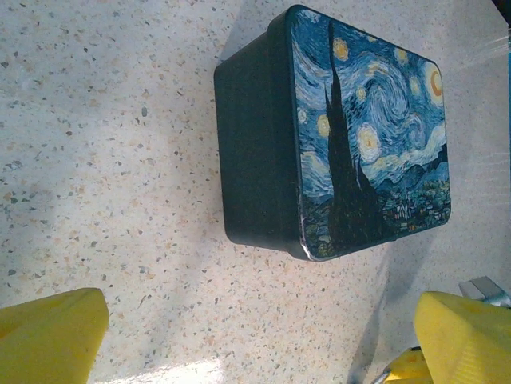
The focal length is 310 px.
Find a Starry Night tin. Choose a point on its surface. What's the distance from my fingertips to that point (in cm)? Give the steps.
Where the fingertips would meet: at (259, 305), depth: about 9.3 cm
Starry Night tin: at (367, 136), depth: about 18.3 cm
Ahead = object depth - fingertip depth = 18.3 - 9.3 = 9.0 cm
Right of the fingertips: about 6.5 cm
Down from the fingertips: about -6.7 cm
Straight-line distance = sqrt(ahead^2 + right^2 + down^2) = sqrt(9.0^2 + 6.5^2 + (-6.7)^2) = 13.0 cm
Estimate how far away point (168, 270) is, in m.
0.183
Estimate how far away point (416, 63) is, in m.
0.223
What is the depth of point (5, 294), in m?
0.138
